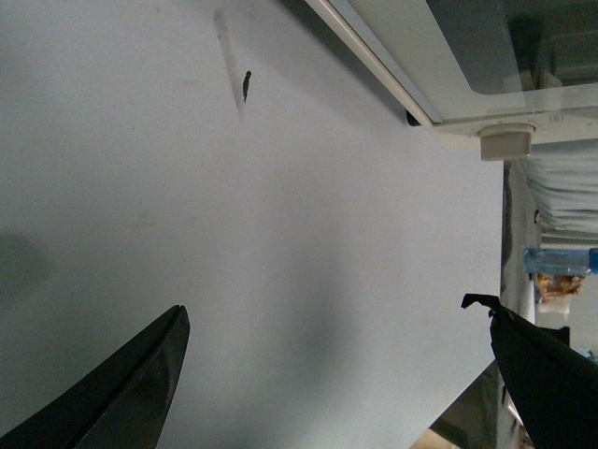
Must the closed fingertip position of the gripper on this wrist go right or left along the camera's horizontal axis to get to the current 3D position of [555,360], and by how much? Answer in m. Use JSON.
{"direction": "right", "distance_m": 0.045}

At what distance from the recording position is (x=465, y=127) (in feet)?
0.89

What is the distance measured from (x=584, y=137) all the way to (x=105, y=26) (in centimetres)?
30.6

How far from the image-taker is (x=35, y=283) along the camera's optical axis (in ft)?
0.35

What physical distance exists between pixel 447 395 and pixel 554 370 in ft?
1.53

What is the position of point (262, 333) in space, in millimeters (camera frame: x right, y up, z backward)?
(-18, -52, -187)

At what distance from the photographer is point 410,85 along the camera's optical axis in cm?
22.1

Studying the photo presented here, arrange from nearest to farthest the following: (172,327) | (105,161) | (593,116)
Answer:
(172,327)
(105,161)
(593,116)

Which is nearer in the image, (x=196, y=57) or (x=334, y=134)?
(x=196, y=57)

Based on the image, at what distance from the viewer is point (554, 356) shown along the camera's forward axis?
0.08 m

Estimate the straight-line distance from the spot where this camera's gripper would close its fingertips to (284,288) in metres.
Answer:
0.10

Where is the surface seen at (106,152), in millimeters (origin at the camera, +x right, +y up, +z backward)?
(-63, 25, -121)

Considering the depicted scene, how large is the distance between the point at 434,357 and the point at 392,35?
0.37 metres

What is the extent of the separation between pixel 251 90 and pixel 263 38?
2.9 centimetres

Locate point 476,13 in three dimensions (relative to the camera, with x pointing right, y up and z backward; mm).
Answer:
(72, 87, -148)

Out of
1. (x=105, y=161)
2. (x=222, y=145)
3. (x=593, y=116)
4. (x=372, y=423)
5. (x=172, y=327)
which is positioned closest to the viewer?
(x=172, y=327)

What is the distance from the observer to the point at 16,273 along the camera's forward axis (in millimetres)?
103

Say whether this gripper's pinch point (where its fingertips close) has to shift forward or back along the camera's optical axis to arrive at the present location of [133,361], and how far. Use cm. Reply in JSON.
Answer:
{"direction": "back", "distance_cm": 2.7}

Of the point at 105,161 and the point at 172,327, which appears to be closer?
the point at 172,327

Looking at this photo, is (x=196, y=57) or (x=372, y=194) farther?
(x=372, y=194)

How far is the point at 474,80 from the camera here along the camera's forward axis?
0.20 metres

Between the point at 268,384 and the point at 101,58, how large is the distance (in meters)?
0.16

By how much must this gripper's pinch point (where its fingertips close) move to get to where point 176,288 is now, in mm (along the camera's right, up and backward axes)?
(-56, -1, -43)

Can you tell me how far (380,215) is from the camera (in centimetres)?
30.3

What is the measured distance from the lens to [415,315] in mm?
375

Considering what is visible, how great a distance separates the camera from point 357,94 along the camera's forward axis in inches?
10.40

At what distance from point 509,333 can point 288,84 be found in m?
0.16
